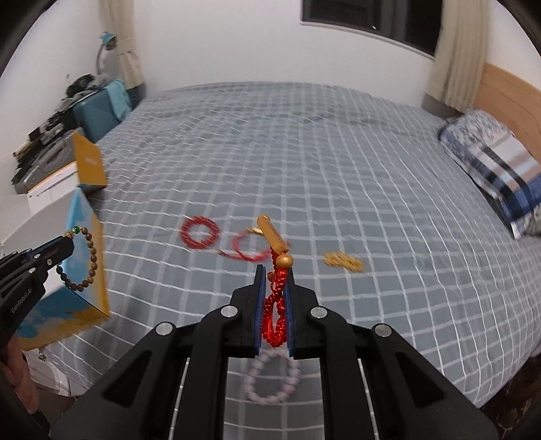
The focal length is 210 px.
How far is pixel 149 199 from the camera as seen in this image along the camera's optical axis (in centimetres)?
40.7

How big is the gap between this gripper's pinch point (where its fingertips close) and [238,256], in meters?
0.200

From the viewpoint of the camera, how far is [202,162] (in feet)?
1.708

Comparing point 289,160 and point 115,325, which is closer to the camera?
point 115,325

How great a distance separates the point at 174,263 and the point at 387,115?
1020 mm

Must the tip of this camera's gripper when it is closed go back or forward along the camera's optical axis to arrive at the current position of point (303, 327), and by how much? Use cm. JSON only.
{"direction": "back", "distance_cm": 6.1}

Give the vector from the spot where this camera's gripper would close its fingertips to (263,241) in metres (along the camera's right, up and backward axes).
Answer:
(-0.022, 0.003, -0.208)

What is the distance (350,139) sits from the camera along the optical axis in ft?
2.147

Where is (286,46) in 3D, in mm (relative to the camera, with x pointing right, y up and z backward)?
(50, 893, -791)

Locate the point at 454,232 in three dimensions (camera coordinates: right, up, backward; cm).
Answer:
(41.6, -2.6, -35.3)

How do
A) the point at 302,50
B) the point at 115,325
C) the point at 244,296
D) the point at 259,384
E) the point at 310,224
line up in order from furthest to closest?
1. the point at 302,50
2. the point at 310,224
3. the point at 115,325
4. the point at 259,384
5. the point at 244,296

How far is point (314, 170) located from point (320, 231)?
8.08 inches

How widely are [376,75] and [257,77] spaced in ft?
2.157

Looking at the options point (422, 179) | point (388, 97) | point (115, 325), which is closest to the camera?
point (115, 325)

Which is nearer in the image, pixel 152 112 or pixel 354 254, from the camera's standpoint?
pixel 354 254

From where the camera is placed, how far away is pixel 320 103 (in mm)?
799

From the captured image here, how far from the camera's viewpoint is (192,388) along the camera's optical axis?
0.038 metres

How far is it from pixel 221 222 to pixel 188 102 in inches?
32.18

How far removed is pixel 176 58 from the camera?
0.816 meters

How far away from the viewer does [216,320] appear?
0.066 m

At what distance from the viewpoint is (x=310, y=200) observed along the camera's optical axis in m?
0.417

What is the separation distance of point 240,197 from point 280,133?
1.149ft

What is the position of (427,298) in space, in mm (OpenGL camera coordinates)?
(254, -131, -265)

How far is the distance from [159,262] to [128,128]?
0.826m

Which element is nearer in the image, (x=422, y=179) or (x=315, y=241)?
(x=315, y=241)

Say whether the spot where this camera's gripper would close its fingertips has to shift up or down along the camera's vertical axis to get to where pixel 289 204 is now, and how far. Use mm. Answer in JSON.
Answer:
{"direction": "up", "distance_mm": 68}

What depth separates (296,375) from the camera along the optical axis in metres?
0.200
